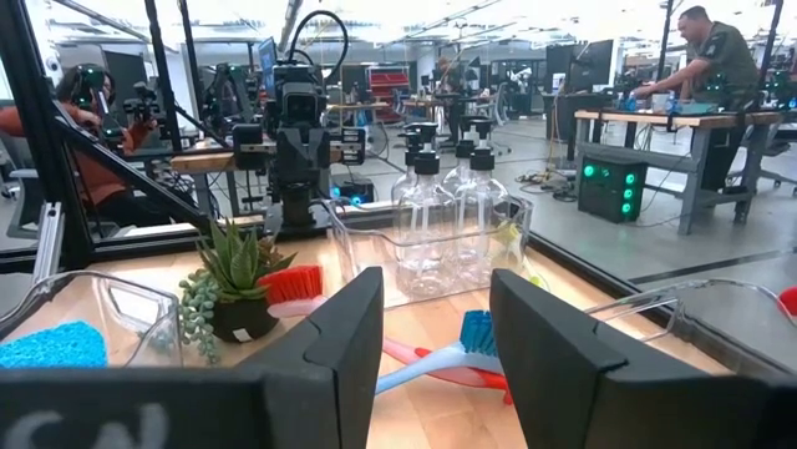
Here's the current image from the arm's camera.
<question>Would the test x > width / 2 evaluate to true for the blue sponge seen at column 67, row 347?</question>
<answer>no</answer>
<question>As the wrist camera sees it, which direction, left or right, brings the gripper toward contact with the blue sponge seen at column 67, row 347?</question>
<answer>left</answer>
